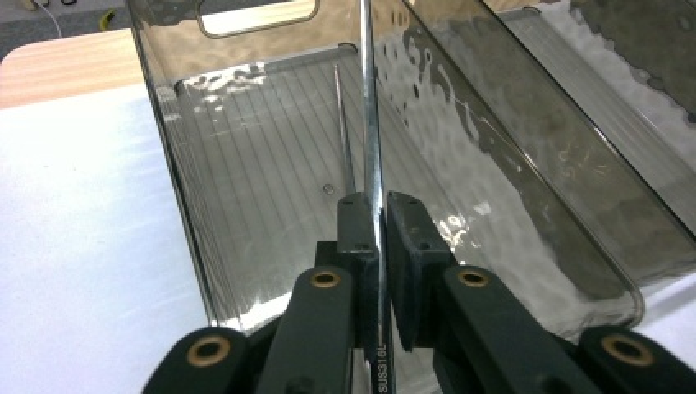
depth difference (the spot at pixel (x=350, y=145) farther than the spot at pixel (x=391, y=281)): 16.2 cm
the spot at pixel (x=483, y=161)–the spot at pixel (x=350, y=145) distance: 9.3 cm
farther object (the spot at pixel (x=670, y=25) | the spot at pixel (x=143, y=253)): The spot at pixel (x=670, y=25)
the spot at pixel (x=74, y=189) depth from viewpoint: 21.7 cm
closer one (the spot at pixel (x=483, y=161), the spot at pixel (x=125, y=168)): The spot at pixel (x=483, y=161)
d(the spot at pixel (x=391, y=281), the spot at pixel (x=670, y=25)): 31.6 cm
